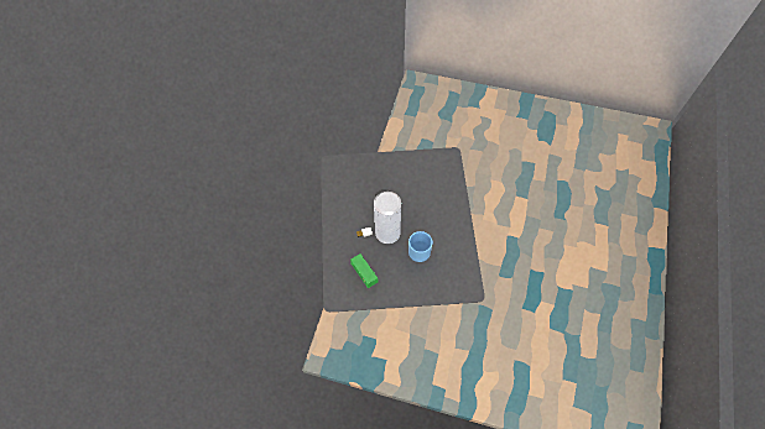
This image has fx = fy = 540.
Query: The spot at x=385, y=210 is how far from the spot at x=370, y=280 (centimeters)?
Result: about 14.9 cm
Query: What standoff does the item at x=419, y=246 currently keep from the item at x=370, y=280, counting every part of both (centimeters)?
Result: about 8.6 cm
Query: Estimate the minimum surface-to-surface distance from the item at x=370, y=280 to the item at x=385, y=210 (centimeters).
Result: about 5.4 cm
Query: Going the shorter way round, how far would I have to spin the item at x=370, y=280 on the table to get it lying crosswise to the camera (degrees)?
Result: about 57°
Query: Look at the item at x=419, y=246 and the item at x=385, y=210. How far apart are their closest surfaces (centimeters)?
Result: about 2.9 cm
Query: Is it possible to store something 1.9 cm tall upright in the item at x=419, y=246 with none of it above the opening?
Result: yep
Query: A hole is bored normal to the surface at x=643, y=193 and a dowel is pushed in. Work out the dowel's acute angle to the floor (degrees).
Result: about 90°
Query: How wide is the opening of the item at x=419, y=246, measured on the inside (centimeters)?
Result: about 4.3 cm
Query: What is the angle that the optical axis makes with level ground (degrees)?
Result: about 61°
